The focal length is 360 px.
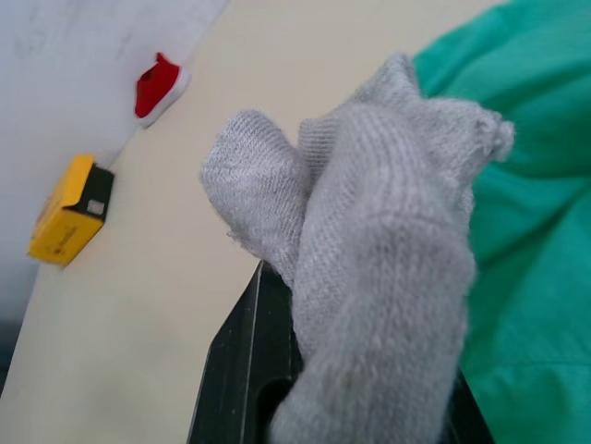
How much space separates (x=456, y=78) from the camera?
19.4 cm

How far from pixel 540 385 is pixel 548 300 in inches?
1.09

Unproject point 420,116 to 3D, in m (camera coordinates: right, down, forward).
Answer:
(0.023, -0.019, 0.067)

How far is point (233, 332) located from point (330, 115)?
0.152ft

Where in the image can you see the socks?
(369, 232)

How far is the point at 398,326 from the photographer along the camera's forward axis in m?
0.054

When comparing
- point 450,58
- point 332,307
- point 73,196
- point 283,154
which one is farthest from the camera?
point 73,196

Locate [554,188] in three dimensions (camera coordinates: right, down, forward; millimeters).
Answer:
(100, -12, 138)

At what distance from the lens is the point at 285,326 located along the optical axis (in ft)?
0.207

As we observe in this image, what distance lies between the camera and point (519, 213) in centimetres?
14.2

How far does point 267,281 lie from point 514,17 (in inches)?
8.00

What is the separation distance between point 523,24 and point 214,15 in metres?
0.574

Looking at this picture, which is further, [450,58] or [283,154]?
[450,58]

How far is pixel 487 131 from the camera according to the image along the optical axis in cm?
6.1

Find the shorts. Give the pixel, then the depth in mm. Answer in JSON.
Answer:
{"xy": [526, 185], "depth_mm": 143}

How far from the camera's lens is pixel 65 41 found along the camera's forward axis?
0.600 meters

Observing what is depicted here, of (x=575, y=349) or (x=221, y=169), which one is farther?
(x=575, y=349)

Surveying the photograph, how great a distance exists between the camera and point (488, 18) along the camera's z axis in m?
0.199

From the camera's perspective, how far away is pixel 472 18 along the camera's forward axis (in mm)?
211
